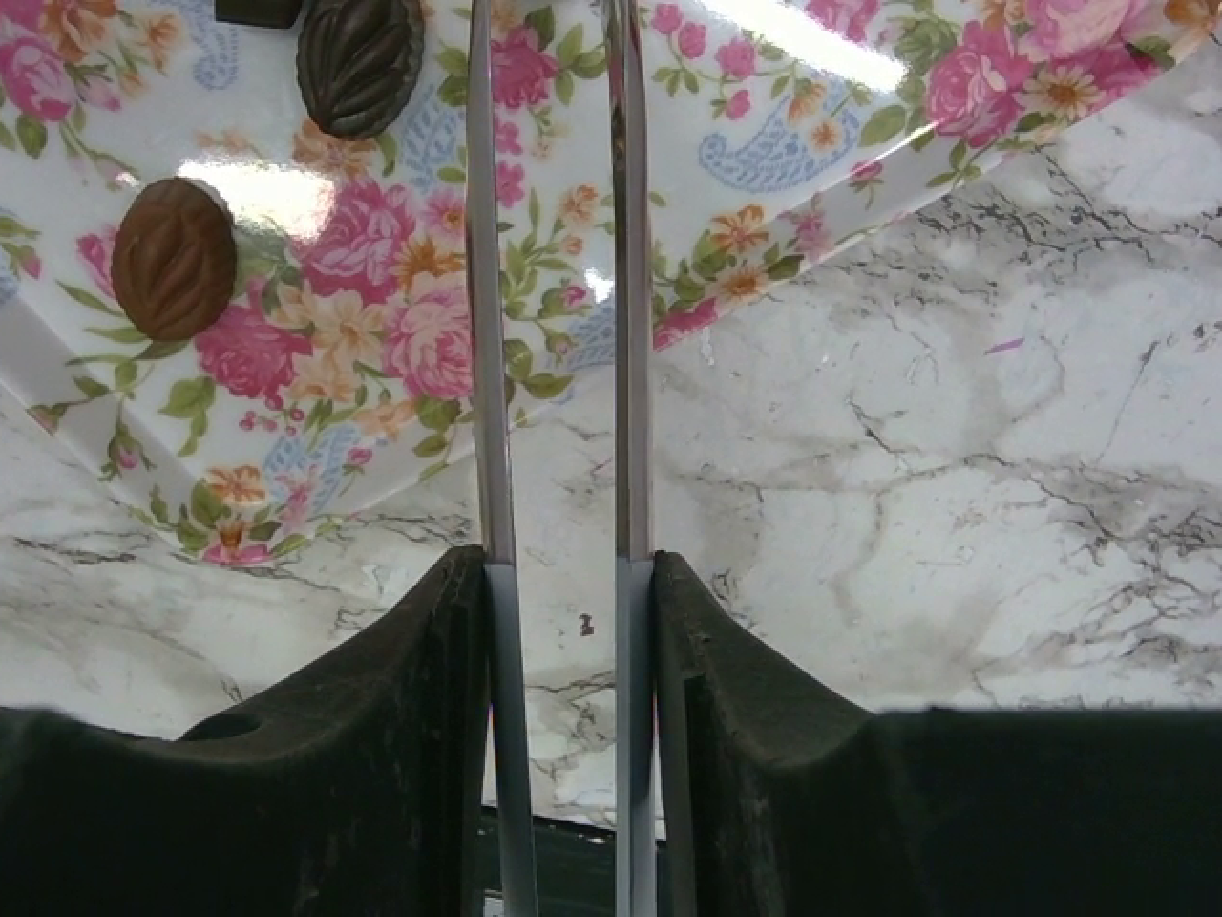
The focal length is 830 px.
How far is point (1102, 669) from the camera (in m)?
0.326
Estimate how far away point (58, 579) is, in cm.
23.8
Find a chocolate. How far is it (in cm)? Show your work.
Location: (172, 272)
Endpoints: (173, 178), (173, 341)
Apparent size = 341 - 178 = 163 px
Actual size ~ 3.6 cm
Distance = focal length * actual size / apparent size = 830 * 3.6 / 163 = 18.3 cm
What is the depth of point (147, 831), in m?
0.038
